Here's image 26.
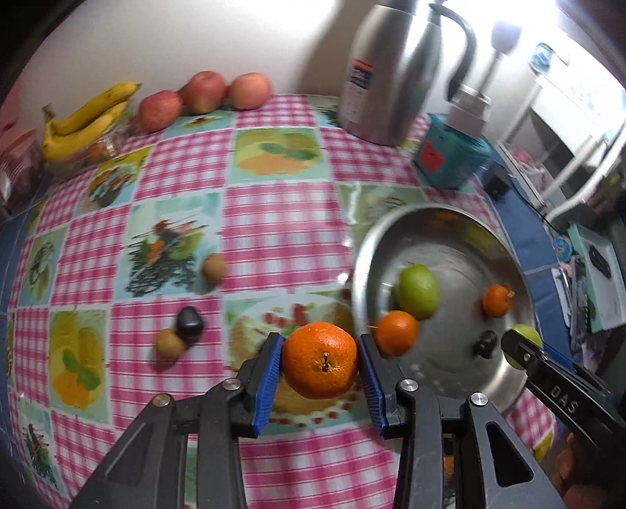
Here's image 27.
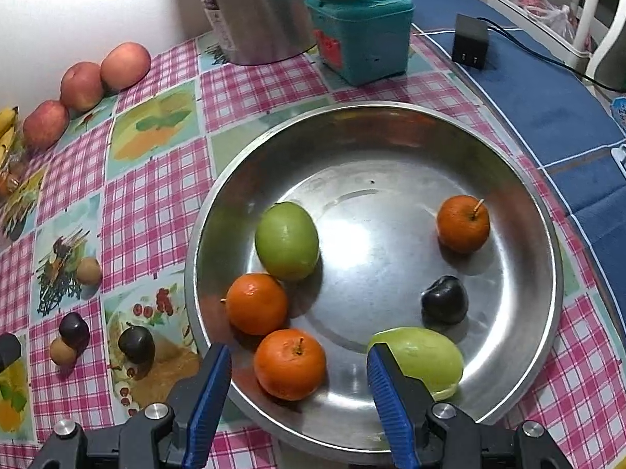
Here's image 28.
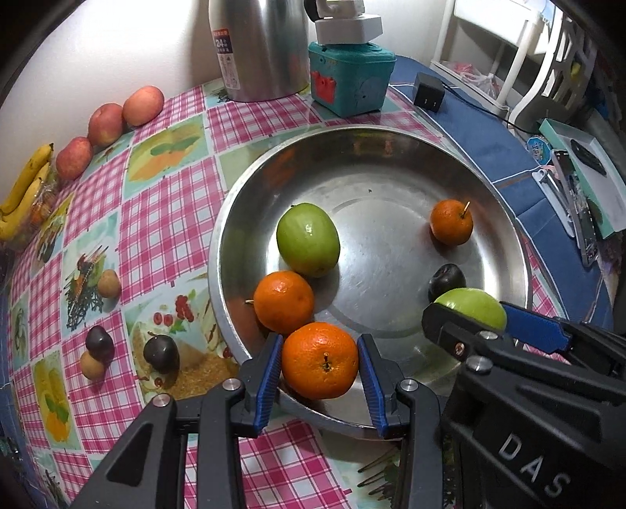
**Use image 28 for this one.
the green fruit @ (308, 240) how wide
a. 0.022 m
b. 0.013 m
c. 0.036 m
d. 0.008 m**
c

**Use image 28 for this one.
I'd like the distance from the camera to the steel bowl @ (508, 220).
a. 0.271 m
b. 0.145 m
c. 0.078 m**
b

